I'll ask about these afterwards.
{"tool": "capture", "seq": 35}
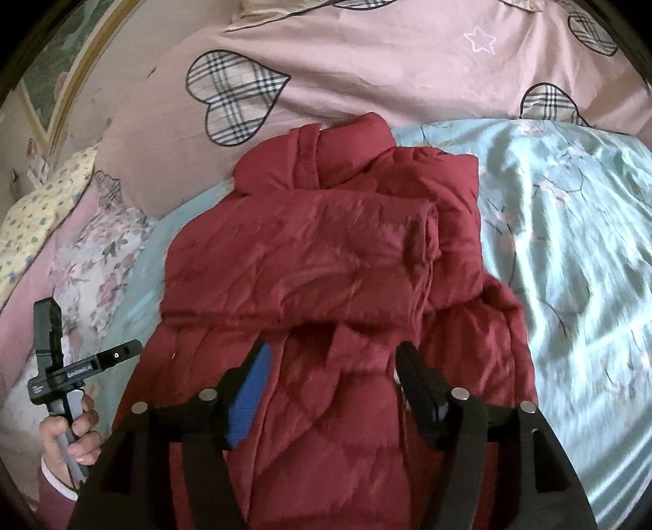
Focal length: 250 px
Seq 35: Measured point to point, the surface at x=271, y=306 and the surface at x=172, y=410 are 16.7 cm apart.
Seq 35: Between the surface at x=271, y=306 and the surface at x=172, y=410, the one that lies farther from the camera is the surface at x=271, y=306.
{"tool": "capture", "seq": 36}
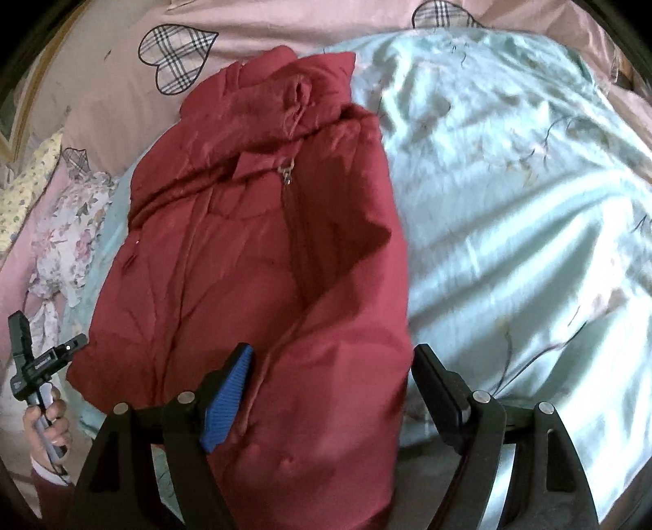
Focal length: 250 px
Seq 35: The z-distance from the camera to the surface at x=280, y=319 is 23.6 cm.
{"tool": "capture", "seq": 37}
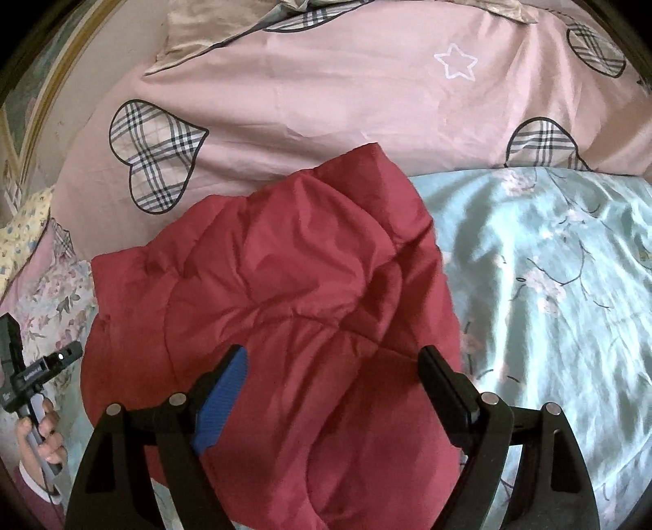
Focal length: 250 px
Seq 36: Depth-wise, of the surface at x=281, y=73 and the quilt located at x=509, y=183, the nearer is the quilt located at x=509, y=183.
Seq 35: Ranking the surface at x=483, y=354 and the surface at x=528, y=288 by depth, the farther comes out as the surface at x=528, y=288.
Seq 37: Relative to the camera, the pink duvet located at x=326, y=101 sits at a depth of 23.8 cm.
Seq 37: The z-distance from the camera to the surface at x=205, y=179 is 31.2 cm.
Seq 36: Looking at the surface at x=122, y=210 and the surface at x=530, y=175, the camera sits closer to the surface at x=530, y=175.
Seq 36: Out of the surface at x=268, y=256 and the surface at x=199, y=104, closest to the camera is the surface at x=268, y=256.
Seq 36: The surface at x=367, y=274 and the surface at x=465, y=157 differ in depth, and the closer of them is the surface at x=367, y=274.
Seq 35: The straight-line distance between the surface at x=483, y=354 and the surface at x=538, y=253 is 14.7 cm.
